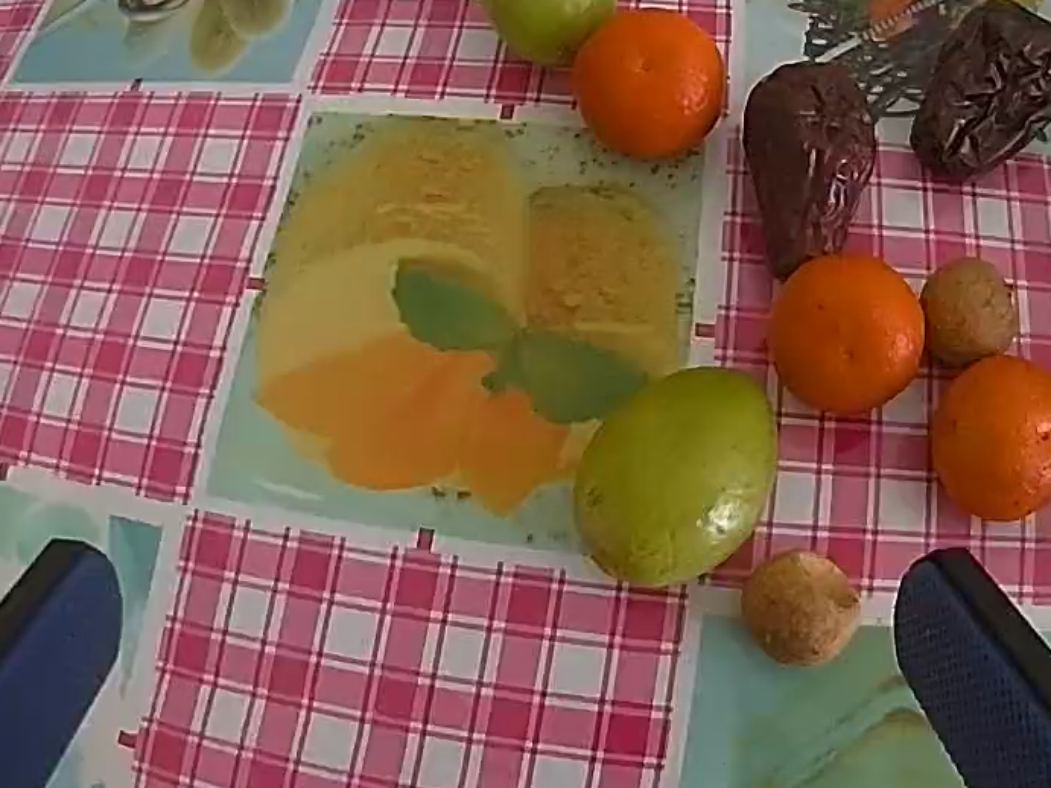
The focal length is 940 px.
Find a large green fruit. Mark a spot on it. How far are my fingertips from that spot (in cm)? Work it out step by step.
Where the fingertips would meet: pixel (497, 516), depth ≈ 13.1 cm
Large green fruit: pixel (676, 475), depth ≈ 17.4 cm
Ahead = object depth − fingertip depth = 17.4 − 13.1 = 4.3 cm
Right of the fingertips ≈ 3.4 cm
Down from the fingertips ≈ 0.4 cm
Total distance = √(ahead² + right² + down²) = √(4.3² + 3.4² + 0.4²) = 5.5 cm
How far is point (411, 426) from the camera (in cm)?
21.6
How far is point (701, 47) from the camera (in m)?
0.220
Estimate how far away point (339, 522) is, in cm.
20.8
